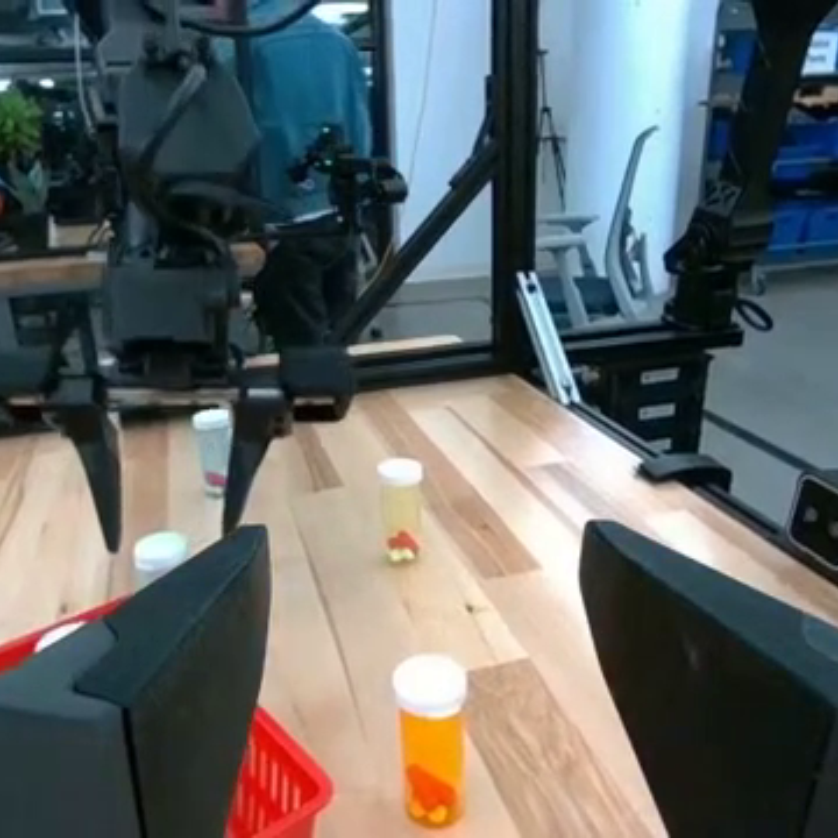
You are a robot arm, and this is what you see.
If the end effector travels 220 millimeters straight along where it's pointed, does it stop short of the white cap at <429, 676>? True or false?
False

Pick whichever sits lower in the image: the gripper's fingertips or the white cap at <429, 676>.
The white cap at <429, 676>

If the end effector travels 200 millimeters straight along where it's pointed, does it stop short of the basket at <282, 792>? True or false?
False

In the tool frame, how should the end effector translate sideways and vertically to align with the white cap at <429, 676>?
13 millimeters to the right, then 124 millimeters down

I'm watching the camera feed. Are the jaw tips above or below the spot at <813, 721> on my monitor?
Above

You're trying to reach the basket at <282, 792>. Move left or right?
Left

